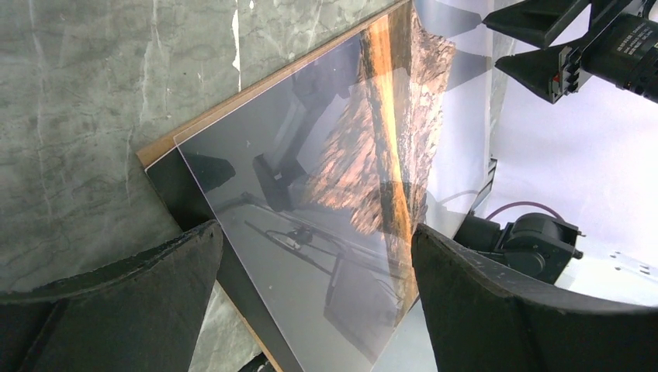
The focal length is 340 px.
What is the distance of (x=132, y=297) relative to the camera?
0.082 metres

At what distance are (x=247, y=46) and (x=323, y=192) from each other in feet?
0.314

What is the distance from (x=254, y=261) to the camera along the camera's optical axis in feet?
0.578

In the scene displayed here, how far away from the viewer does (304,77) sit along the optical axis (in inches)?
6.79

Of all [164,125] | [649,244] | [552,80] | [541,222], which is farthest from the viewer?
[649,244]

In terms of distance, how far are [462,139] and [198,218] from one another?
337 mm

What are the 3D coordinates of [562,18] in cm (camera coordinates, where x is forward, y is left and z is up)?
(30.3, -21.4, 15.5)

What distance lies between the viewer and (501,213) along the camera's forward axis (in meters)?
0.717

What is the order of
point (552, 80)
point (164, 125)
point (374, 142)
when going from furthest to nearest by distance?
point (552, 80) > point (374, 142) > point (164, 125)

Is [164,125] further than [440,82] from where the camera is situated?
No

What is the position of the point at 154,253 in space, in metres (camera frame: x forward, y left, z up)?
(0.102, 0.054, -0.020)

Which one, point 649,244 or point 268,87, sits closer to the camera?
point 268,87

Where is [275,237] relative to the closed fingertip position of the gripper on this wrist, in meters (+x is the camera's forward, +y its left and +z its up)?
(0.036, 0.023, -0.010)

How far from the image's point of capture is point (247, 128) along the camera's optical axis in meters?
0.152

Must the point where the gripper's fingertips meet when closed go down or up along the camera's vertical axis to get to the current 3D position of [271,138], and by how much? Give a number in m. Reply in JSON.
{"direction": "up", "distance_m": 0.042}

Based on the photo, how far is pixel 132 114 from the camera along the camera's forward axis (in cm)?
11.4

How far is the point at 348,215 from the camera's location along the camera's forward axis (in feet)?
0.785

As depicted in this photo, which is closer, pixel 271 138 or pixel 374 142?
pixel 271 138

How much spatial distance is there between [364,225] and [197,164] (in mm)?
153

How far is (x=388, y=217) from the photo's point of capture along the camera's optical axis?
0.949ft

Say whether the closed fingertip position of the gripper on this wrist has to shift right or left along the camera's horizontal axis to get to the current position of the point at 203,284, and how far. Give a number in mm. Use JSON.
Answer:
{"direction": "left", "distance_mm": 42}

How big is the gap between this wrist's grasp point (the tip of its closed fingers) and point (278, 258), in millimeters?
53

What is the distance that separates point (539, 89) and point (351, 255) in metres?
0.322

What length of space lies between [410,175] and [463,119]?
0.136m

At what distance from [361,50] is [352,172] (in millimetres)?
77

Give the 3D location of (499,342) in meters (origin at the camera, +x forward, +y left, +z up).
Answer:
(0.072, -0.037, -0.033)

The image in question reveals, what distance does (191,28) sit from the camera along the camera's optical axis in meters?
0.123
